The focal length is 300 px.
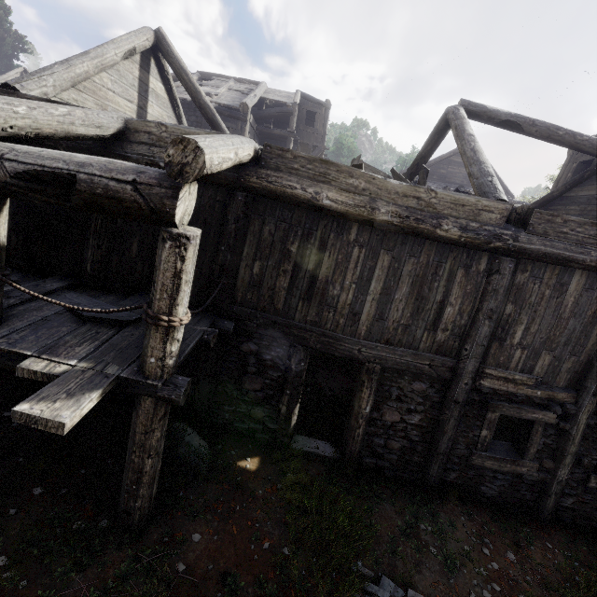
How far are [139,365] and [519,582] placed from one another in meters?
6.91

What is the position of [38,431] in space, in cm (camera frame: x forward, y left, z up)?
(507, 442, -226)

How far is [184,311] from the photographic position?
349 cm

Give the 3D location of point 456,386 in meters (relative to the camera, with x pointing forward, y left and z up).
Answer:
(5.65, -2.99, -1.67)

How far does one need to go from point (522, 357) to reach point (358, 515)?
13.5 feet

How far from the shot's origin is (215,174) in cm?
500

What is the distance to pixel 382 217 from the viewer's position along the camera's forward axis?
509cm

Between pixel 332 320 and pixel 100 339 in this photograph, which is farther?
pixel 332 320

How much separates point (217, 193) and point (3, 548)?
18.1ft

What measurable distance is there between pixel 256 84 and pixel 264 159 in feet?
66.0

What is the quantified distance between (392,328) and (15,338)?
5592 millimetres

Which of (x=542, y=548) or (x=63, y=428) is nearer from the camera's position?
(x=63, y=428)

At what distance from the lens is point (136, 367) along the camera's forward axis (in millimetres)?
3686

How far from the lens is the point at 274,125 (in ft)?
90.0

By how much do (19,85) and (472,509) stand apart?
1193 centimetres

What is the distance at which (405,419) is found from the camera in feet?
19.6

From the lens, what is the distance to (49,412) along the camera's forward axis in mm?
2840

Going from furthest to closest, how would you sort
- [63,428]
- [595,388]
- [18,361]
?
[595,388]
[18,361]
[63,428]

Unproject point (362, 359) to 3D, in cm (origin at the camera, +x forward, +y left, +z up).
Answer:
(572, -122, -117)

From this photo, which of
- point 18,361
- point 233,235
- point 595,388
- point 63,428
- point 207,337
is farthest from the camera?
point 595,388

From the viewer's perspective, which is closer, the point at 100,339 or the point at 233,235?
the point at 100,339

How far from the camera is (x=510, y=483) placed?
6.20 m

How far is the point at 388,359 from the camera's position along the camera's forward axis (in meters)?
5.68
